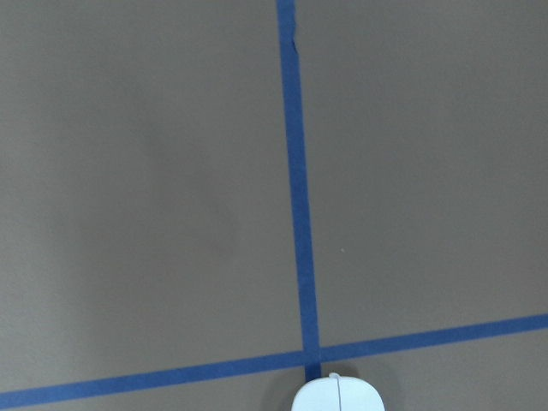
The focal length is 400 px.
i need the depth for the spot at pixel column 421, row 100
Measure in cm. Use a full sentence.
The distance from the camera to the spot at pixel column 421, row 100 is 22.4cm.

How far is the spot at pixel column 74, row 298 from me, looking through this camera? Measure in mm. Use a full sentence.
The distance between the lens and the spot at pixel column 74, row 298 is 218mm.

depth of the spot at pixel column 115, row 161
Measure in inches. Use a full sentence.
The spot at pixel column 115, row 161 has a depth from the camera of 8.3in.

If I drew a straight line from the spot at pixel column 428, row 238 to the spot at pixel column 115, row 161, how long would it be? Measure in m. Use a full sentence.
The segment joining the spot at pixel column 428, row 238 and the spot at pixel column 115, row 161 has a length of 0.183m.

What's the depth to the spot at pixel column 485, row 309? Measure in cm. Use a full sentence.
The spot at pixel column 485, row 309 has a depth from the camera of 24.7cm.

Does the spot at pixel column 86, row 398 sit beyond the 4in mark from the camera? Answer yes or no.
yes

